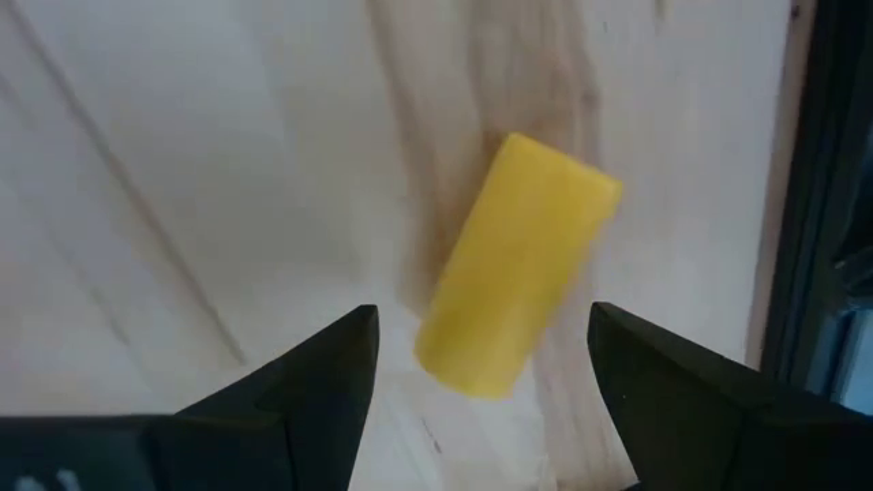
Question: Required end-effector translation to the yellow block located at (519, 259)?
Answer: 0.007 m right, then 0.019 m up, then 0.004 m back

